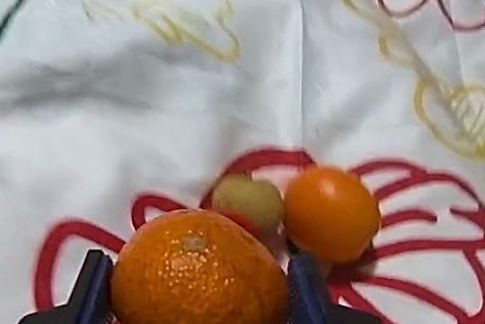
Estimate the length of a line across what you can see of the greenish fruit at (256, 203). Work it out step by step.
Real size ≈ 3.0 cm
Endpoints: (218, 181), (282, 219)
Size in the image = √((282 - 218)² + (219 - 181)²) = 74 px
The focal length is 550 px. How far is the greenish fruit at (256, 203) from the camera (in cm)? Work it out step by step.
Distance from the camera = focal length × real size / size in the image = 550 × 3.0 / 74 = 22.3 cm
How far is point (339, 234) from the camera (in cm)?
21.2
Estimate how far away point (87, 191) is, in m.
0.206
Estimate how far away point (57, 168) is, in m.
0.209
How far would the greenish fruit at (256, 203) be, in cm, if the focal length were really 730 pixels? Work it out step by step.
Distance from the camera = focal length × real size / size in the image = 730 × 3.0 / 74 = 29.6 cm
